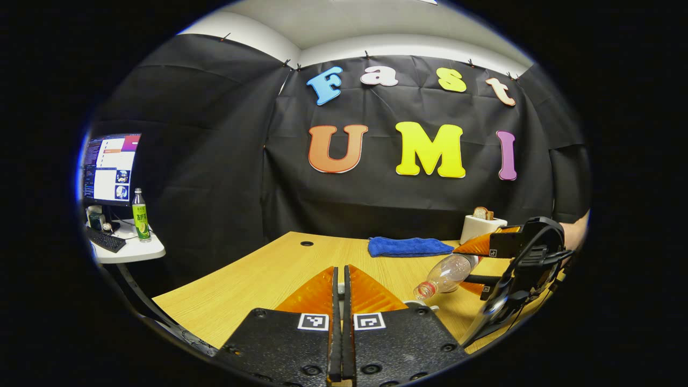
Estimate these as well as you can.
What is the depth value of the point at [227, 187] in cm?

65.0 centimetres

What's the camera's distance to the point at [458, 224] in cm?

66.1 centimetres

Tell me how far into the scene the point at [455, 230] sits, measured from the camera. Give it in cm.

66.8 centimetres

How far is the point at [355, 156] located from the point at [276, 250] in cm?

58.1 centimetres

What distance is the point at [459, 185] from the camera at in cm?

65.5 centimetres

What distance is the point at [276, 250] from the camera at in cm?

51.6 centimetres

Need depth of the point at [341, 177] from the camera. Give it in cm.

79.5 centimetres

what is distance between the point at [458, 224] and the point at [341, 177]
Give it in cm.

62.2 centimetres

